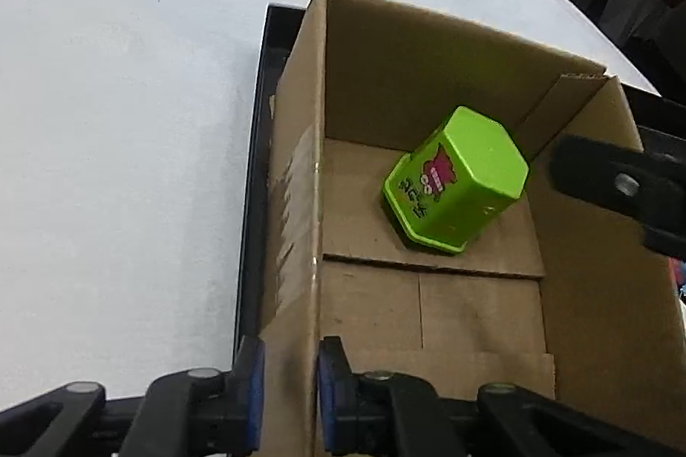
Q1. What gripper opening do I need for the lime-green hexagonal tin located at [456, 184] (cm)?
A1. Approximately 4.9cm.

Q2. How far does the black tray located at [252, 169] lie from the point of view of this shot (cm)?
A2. Approximately 26.5cm.

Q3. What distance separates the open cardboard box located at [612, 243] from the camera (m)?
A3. Approximately 0.229m.

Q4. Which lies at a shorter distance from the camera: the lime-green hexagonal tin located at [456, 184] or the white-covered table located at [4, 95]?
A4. The lime-green hexagonal tin.

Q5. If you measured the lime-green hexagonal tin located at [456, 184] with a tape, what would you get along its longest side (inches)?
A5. Approximately 2.8in.

